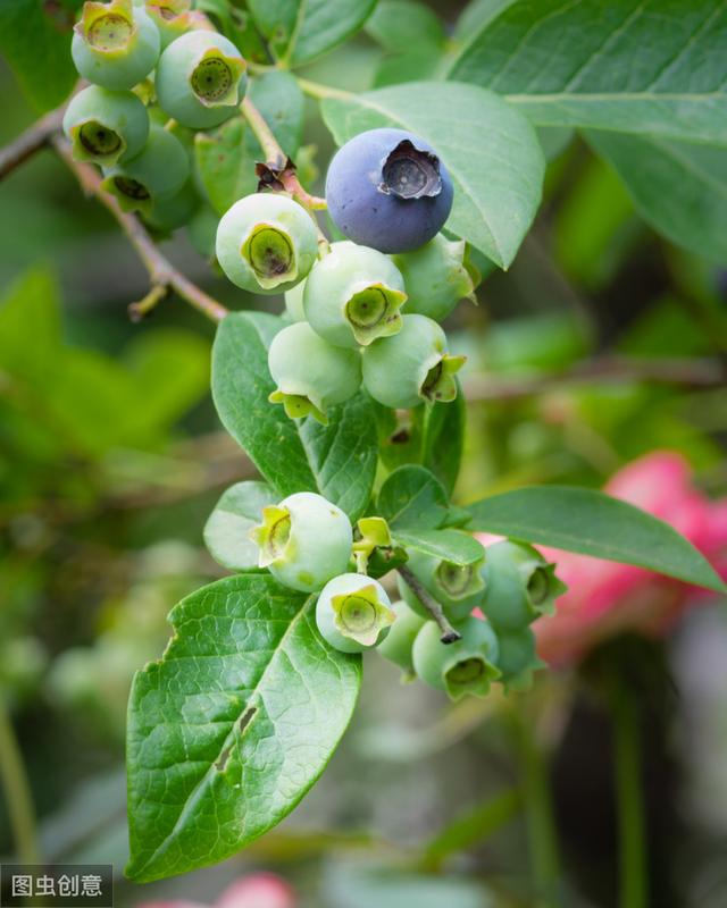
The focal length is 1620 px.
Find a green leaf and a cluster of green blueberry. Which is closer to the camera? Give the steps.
Green leaf: pixel (231, 724), depth ≈ 18.9 cm
Cluster of green blueberry: pixel (409, 621), depth ≈ 21.7 cm
Comparison: 18.9 < 21.7
Answer: green leaf
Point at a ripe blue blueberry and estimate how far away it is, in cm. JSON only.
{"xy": [389, 191], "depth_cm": 19.0}
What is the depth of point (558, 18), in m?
0.239
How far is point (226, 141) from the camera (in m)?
0.228
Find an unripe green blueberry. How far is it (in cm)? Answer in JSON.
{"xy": [353, 295], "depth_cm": 18.6}
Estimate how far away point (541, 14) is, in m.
0.239
